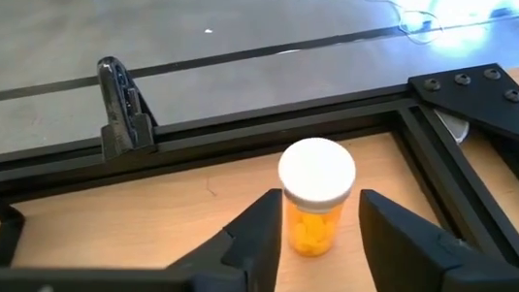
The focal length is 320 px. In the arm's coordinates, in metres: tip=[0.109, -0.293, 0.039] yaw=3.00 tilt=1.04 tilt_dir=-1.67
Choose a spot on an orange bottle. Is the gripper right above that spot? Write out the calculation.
Orange bottle: pixel (315, 197)
Where the gripper would land: (321, 201)
Offset right in the picture ≈ -0.003 m
Offset up in the picture ≈ -0.003 m
Picture right, in the arm's axes = (cos(yaw), sin(yaw)) = (cos(3.00), sin(3.00)) = (-0.990, 0.141)
Picture up, in the arm's axes = (-sin(yaw), cos(yaw)) = (-0.141, -0.990)
Move = offset right * picture right + offset up * picture up = -0.003 * (-0.990, 0.141) + (-0.003) * (-0.141, -0.990) = (0.003, 0.003) m
New position = tip + move = (0.109, -0.293) + (0.003, 0.003) = (0.112, -0.290) m
Distance to move = sqrt(0.003^2 + 0.003^2) = 0.004 m
Lined up (within 0.02 m)? 0.004 < 0.02, so yes
